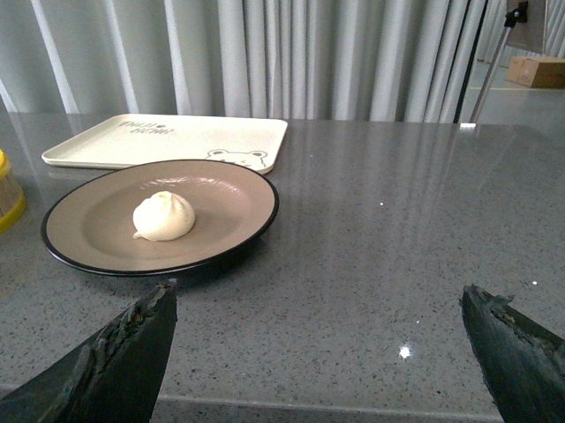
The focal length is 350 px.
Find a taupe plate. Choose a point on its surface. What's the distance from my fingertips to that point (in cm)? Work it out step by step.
Where the fingertips would meet: at (310, 294), depth ≈ 10.0 cm
Taupe plate: at (86, 229), depth ≈ 33.5 cm
Ahead = object depth - fingertip depth = 33.5 - 10.0 = 23.5 cm
Right of the fingertips ≈ -19.6 cm
Down from the fingertips ≈ -0.9 cm
Straight-line distance = √(ahead² + right² + down²) = √(23.5² + (-19.6)² + (-0.9)²) = 30.6 cm
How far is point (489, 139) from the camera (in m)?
0.686
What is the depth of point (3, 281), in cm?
32.5
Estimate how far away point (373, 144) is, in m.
0.664
